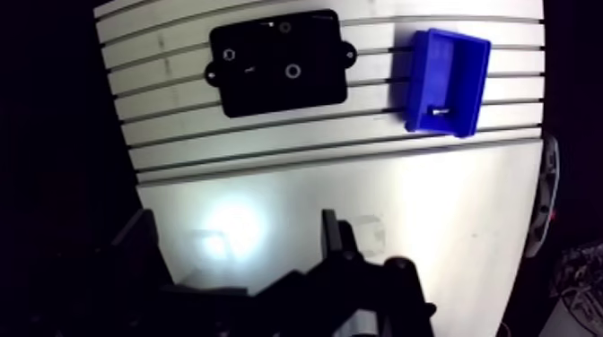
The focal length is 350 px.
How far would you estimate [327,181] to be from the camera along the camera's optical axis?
0.60 m

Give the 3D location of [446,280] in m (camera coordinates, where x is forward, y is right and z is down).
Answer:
(0.685, 0.327, 0.226)

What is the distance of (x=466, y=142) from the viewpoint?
0.56 meters

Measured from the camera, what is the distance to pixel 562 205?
5.464 ft

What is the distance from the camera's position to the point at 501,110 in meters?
0.53

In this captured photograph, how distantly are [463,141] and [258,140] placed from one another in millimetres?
363

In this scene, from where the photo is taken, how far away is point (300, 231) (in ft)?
2.10

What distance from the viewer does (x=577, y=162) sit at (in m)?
1.55

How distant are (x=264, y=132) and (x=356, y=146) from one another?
0.518 feet

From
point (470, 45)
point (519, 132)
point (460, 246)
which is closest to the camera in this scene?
point (470, 45)

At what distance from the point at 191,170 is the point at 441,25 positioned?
502mm

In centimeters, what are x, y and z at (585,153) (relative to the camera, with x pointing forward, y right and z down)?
(152.2, 172.2, -14.5)

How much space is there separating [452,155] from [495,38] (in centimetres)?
22.4

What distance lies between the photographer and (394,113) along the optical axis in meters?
0.55

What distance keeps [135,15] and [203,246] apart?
1.507 ft

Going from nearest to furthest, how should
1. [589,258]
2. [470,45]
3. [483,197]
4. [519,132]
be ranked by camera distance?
[470,45] → [519,132] → [483,197] → [589,258]

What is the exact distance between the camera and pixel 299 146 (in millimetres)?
581

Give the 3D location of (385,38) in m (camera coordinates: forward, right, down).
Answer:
(0.497, 0.137, -0.218)

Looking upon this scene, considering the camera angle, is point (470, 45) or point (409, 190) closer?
point (470, 45)

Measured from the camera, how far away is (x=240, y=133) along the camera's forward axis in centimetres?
57.5

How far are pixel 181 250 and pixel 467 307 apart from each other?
68.0 cm

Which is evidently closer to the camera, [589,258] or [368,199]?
[368,199]

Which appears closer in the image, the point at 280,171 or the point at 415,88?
the point at 415,88
